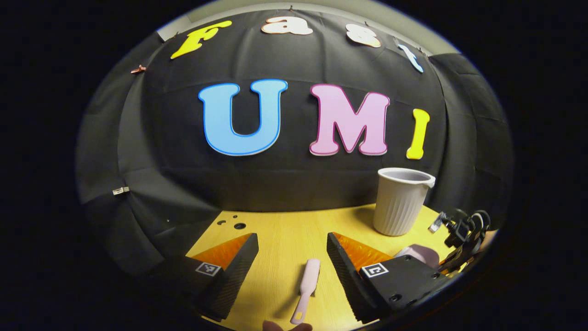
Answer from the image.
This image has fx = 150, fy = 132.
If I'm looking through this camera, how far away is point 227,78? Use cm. 39.6 cm.
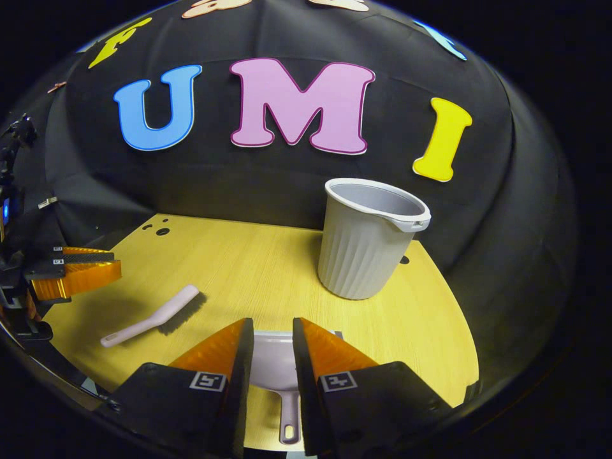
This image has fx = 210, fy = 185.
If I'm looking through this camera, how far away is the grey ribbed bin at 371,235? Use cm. 34.8 cm.
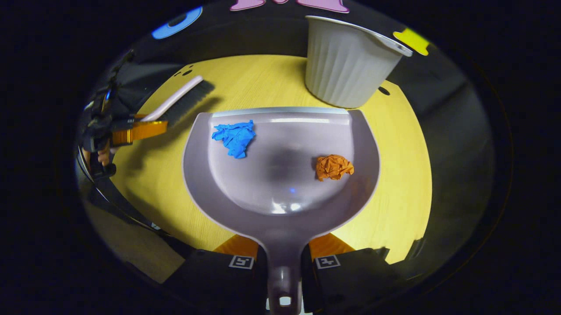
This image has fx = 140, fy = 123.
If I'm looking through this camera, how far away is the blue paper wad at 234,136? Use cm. 16.6 cm.
